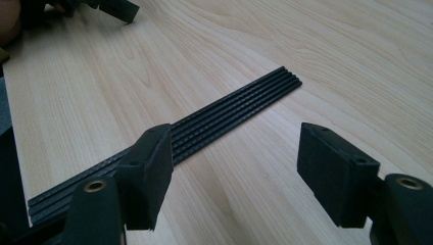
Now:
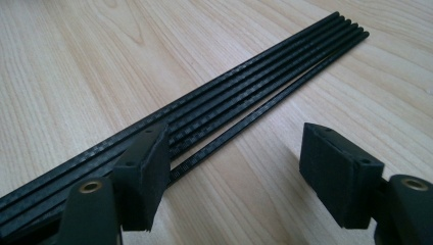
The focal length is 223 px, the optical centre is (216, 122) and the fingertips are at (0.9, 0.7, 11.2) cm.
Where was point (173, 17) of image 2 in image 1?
[171, 67]
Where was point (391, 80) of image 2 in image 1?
[313, 114]
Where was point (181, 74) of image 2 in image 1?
[174, 108]
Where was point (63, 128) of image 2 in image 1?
[96, 142]
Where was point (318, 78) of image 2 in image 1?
[264, 112]
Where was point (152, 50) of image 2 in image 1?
[156, 90]
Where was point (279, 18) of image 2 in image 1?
[244, 69]
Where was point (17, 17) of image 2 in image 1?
[66, 65]
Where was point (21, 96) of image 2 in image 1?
[70, 120]
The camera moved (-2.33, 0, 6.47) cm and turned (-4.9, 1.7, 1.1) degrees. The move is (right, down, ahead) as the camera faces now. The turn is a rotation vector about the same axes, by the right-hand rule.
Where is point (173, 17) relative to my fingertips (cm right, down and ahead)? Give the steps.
Match in image 1: (171, 67)
Lens distortion: small
Without the rotation = (171, 67) rotated by (4.9, -1.7, -1.1) degrees = (162, 47)
Shift in y = 47 − 17 = 30 px
Pixels from centre = 47 − 122 = -75 px
Depth = (focal length × move down − pixels from centre × move ahead) ÷ shift = (223 × 0 − (-75) × 6.47) ÷ 30 = (0 − (-485.25)) ÷ 30 = 485.25 ÷ 30 = 16.2 cm
Right of the camera = (x − centre x) × depth ÷ focal length = (173 − 216) × 16.2 ÷ 223 = -3.1 cm
Down from the camera = (y − centre y) × depth ÷ focal length = (17 − 122) × 16.2 ÷ 223 = -7.6 cm
From the fingertips = (right, down, depth) − fingertips = (-3.1, -7.6, 16.2) − (0.9, 0.7, 11.2) = (-4.0, -8.3, 5.0) cm
Would closing now pinch that exact spot? no
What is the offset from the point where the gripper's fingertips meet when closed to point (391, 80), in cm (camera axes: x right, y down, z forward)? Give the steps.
Match in image 1: (313, 114)
Lens distortion: small
Without the rotation = (313, 114) rotated by (4.9, -1.7, -1.1) degrees = (306, 93)
Shift in x = 306 − 391 = -85 px
Pixels from centre = 306 − 216 = 90 px
Depth = (focal length × move right − pixels from centre × move ahead) ÷ shift = (223 × (-2.33) − 90 × 6.47) ÷ (-85) = (-519.59 − 582.3) ÷ (-85) = -1101.89 ÷ (-85) = 13.0 cm
Right of the camera ≈ 10.4 cm
Down from the camera ≈ -2.5 cm
From the fingertips = (right, down, depth) − fingertips = (10.4, -2.5, 13.0) − (0.9, 0.7, 11.2) = (9.5, -3.2, 1.8) cm
Would closing now pinch that exact spot? no
